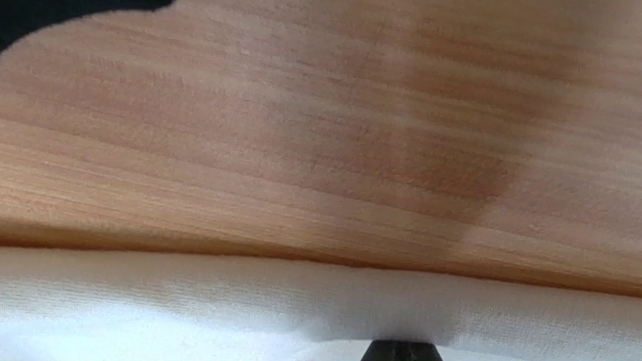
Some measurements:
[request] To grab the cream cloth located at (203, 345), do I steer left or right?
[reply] That's left.
